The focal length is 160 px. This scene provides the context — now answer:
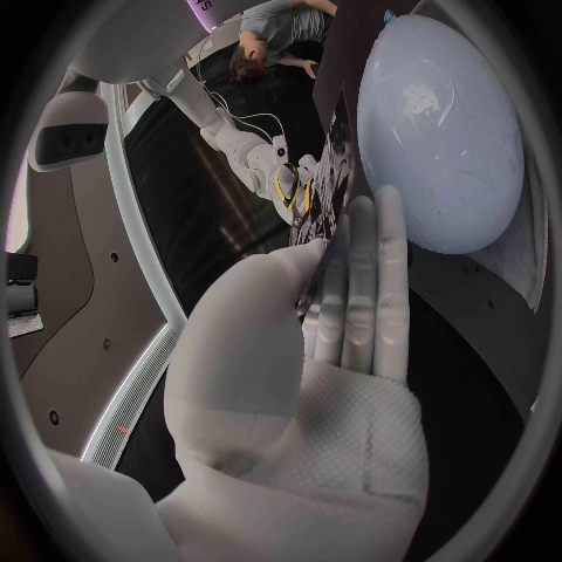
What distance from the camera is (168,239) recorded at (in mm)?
1208

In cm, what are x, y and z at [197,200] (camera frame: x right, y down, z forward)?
(-72.0, -55.0, 116.3)

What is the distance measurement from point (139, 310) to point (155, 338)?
0.250 meters

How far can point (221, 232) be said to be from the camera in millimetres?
1280

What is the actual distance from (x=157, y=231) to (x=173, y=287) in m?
0.455

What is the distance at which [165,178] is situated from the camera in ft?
3.430

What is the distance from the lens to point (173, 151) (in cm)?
99.4

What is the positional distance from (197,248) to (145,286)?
0.553 meters

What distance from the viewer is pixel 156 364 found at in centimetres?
111.3

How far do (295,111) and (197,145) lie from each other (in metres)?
0.830

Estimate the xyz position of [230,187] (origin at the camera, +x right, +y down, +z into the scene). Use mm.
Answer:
(-435, -624, 1186)

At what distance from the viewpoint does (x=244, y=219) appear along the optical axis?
4.185ft

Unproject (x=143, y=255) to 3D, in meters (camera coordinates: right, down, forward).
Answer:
(-1.212, -0.186, 1.066)

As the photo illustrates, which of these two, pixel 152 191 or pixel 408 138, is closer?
pixel 408 138

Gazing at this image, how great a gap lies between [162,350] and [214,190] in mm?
1260

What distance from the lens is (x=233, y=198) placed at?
121.5 cm

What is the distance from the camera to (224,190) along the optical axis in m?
1.182

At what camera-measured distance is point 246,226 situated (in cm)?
129.5

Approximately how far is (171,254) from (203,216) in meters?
0.432

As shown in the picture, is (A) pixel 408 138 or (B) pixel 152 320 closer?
(A) pixel 408 138
